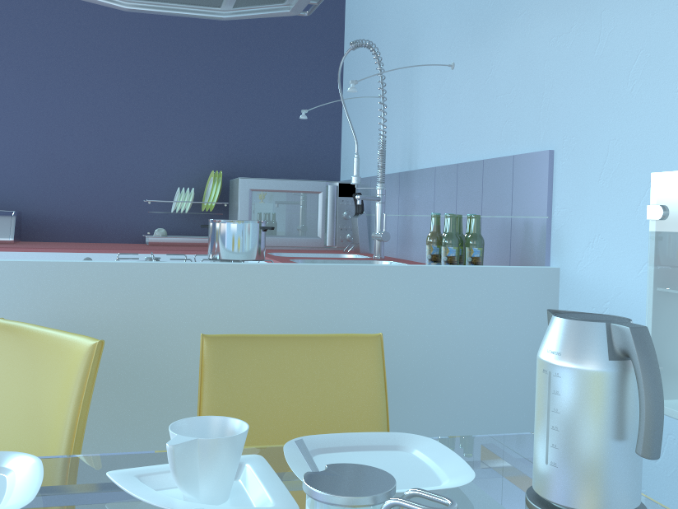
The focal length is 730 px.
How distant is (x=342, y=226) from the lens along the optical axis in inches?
146

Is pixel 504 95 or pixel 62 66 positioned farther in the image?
pixel 62 66

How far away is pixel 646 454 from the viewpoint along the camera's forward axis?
2.52 feet

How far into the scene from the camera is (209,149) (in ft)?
12.7

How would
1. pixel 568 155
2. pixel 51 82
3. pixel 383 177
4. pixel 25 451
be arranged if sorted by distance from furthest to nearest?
pixel 51 82, pixel 383 177, pixel 568 155, pixel 25 451

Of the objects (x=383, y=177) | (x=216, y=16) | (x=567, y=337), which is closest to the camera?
(x=567, y=337)

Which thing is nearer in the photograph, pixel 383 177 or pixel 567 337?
pixel 567 337

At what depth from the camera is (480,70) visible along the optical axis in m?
2.45

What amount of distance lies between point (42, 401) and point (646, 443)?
0.98 metres

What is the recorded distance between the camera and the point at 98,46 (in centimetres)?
370

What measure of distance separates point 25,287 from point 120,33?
8.08 feet

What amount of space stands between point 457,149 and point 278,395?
5.04ft

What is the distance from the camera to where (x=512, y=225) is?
221cm

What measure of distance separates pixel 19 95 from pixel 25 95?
0.10ft

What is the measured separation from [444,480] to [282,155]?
3.22 meters

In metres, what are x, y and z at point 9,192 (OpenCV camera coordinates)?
(-1.66, -0.31, 3.62)

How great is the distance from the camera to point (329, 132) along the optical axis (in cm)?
406

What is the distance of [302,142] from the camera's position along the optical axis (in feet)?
13.2

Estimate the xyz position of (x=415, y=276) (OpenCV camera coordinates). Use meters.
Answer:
(0.20, 0.06, 1.88)

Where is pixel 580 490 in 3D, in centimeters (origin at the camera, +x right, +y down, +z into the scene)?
(26, 25, 80)

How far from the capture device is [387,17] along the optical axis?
3353mm

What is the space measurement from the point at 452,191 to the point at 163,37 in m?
1.99

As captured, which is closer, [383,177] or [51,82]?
[383,177]
